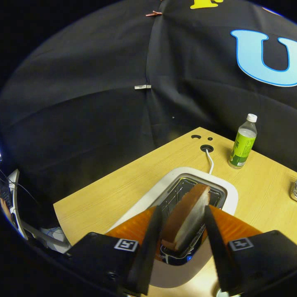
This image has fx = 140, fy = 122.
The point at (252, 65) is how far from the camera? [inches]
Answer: It's about 12.1 inches away.
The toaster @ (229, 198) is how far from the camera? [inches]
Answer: It's about 5.5 inches away.
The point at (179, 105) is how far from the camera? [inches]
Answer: It's about 29.0 inches away.
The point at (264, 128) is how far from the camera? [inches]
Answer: It's about 15.8 inches away.
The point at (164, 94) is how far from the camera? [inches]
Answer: It's about 29.4 inches away.
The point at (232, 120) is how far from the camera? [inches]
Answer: It's about 20.5 inches away.
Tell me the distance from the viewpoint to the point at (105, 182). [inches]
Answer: 16.2 inches from the camera.
